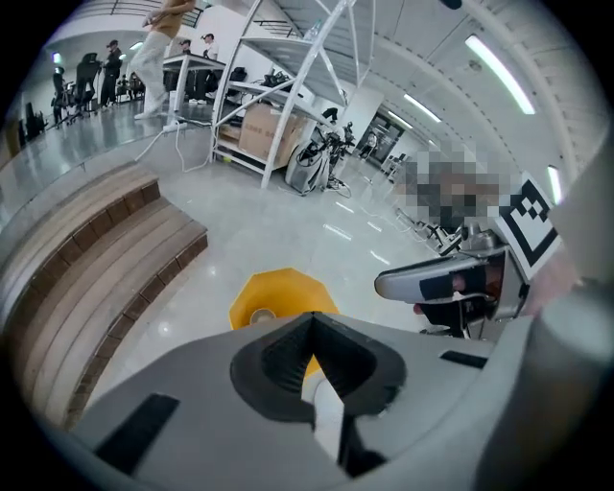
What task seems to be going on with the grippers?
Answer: A white object seems to be being held in the gripper's jaws, near a yellow container, perhaps to be dropped into it.
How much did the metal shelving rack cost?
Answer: Can't tell from the photo.
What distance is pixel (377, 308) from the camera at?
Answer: 72.3 centimetres
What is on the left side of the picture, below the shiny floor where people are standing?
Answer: It is a set of curved steps with a wood-like surface.
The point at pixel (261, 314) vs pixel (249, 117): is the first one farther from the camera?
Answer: no
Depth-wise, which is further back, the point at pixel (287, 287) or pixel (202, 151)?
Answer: pixel (202, 151)
